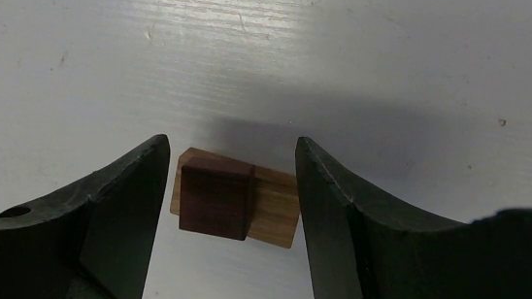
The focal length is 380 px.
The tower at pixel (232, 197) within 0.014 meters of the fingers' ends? No.
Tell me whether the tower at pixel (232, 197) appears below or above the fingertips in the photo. Below.
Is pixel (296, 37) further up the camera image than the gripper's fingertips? Yes.
